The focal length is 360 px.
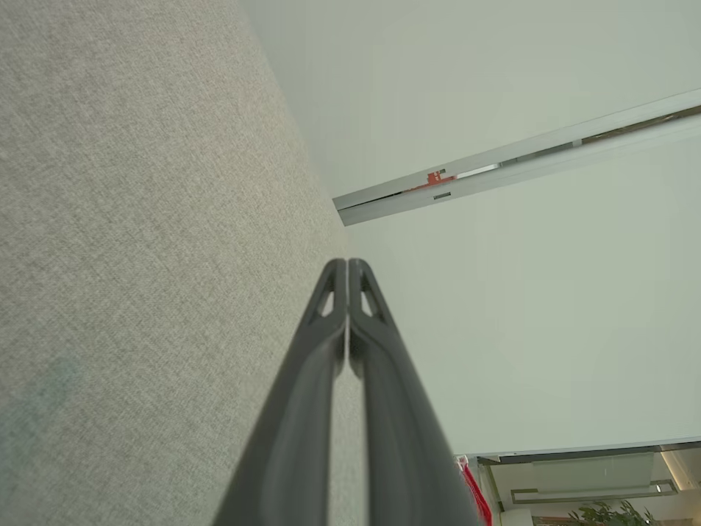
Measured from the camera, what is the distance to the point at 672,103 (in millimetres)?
572

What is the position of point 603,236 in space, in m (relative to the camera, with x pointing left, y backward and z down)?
(-0.512, -0.731, -0.054)

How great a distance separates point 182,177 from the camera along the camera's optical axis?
199 mm

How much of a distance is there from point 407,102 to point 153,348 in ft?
2.02

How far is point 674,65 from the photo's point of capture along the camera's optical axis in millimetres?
541

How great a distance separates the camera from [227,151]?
0.24 metres

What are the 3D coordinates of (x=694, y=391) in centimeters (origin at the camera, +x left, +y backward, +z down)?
(-89.1, -92.9, 33.5)

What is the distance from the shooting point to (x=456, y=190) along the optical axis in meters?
0.72

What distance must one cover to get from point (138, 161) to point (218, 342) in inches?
4.18

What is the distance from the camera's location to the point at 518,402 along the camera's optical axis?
1046mm

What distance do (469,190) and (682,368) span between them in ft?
2.42

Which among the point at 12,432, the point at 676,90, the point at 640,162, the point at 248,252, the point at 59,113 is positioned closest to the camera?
the point at 12,432

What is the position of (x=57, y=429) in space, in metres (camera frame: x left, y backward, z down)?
(0.107, -0.124, 0.061)

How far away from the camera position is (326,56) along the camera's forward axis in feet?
2.03

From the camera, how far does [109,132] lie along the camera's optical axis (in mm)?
163

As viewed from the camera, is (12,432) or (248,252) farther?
(248,252)

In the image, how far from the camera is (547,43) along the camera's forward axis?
0.56 metres

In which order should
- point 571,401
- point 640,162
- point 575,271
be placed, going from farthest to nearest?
point 571,401
point 575,271
point 640,162

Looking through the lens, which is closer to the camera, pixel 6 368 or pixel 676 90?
pixel 6 368

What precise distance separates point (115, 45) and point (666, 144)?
81.1 centimetres

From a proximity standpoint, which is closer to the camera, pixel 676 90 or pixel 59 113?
pixel 59 113

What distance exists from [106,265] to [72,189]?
35 mm

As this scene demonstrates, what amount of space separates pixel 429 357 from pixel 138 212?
92.8 cm
